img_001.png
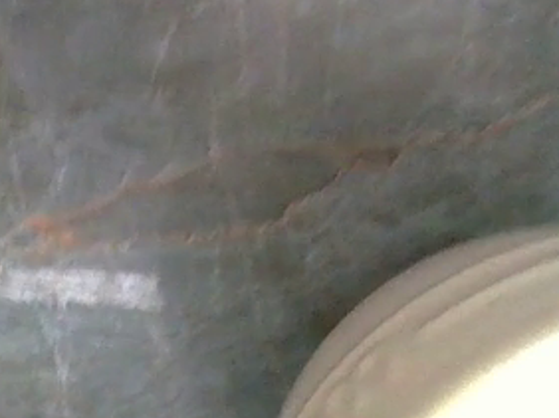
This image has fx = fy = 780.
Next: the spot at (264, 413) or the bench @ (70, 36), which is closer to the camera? Looks like the bench @ (70, 36).
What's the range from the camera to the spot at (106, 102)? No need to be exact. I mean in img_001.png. I'd say 14 centimetres.
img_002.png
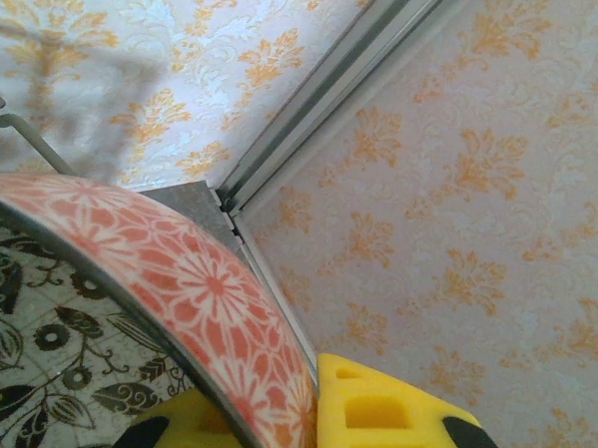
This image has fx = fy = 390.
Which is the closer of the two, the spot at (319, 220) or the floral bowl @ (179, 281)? The floral bowl @ (179, 281) is the nearer one.
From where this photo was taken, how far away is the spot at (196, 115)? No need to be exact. About 30 centimetres.
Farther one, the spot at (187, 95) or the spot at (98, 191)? Farther: the spot at (187, 95)
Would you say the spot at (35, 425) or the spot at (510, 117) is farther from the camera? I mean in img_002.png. It's the spot at (510, 117).
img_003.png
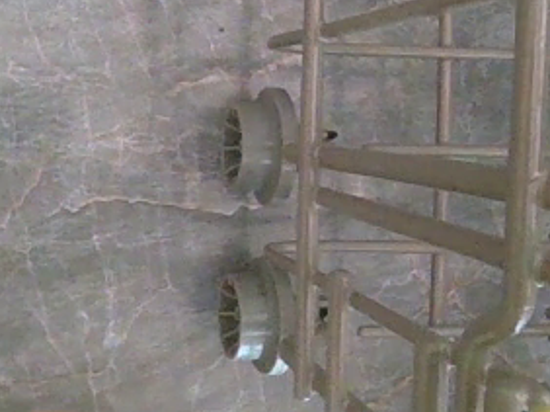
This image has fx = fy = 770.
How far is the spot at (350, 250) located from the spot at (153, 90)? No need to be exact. Close to 9 centimetres.
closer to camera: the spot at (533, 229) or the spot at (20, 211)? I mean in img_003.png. That would be the spot at (533, 229).
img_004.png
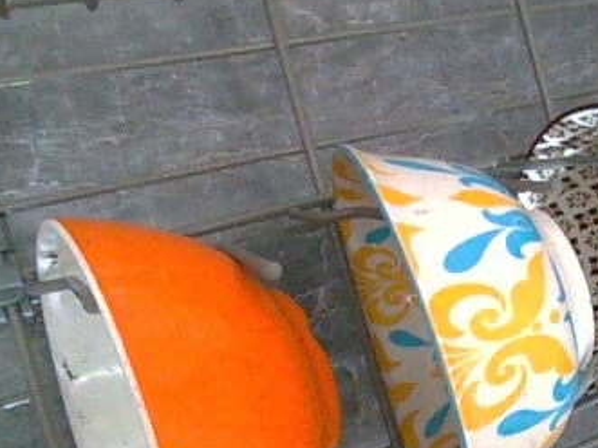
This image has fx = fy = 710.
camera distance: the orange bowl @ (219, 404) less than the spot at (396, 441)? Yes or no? yes
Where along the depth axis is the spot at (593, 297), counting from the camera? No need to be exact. Roughly 28 centimetres from the viewpoint.
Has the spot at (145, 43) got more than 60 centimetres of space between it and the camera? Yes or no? no
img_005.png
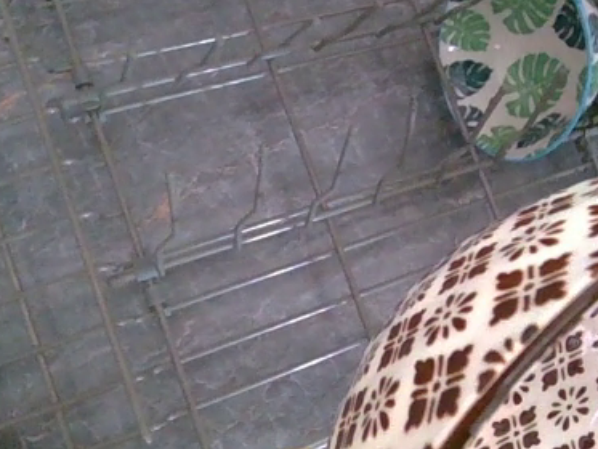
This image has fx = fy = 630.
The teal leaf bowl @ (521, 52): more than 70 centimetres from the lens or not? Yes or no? no
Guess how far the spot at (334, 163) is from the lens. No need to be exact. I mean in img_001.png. I'd say 15 centimetres.
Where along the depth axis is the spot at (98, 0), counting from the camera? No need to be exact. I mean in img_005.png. It's roughly 41 centimetres from the lens.
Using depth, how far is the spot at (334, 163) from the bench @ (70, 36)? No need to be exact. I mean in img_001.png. Estimated: 6 centimetres.
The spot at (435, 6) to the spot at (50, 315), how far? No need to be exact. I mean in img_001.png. Roughly 9 centimetres in a straight line.
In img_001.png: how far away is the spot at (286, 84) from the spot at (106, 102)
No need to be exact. Roughly 3 centimetres in a straight line.
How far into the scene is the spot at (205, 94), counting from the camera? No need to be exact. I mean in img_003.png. Estimated at 25 centimetres.
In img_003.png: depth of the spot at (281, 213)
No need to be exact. Its depth is about 26 centimetres.
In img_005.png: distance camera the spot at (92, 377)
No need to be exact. Approximately 36 centimetres.
